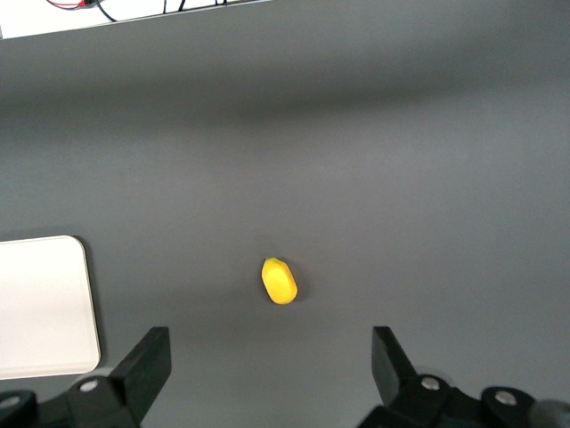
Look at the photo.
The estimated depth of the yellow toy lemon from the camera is 21.6 inches.
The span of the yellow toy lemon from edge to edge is 1.8 inches.
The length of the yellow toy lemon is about 3.0 inches.
